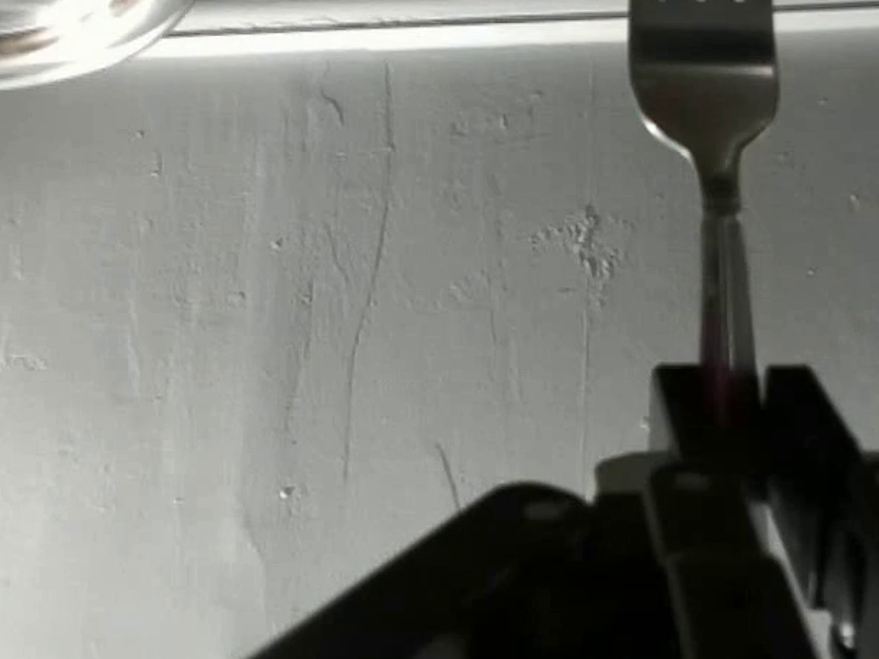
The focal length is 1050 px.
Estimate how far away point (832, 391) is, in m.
0.416
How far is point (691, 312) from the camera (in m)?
0.431
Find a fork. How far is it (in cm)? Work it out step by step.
Pixel: (704, 48)
Edges: (638, 104), (776, 104)
Size in the image = 776 − 638 = 138 px
True size ≈ 2.4 cm
Distance from the camera = focal length × true size / size in the image = 1050 × 2.4 / 138 = 18.3 cm
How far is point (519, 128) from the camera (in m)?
0.462
